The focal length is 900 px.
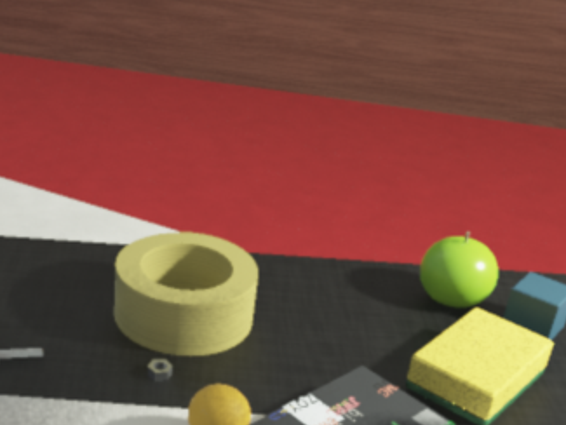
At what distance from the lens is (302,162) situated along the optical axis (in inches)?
112.72

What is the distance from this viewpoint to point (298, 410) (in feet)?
2.04

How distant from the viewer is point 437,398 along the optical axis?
27.17 inches

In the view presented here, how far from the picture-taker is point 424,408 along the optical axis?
64.3 centimetres

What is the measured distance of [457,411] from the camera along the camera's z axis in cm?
68.3

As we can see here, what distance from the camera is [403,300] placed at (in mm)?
821
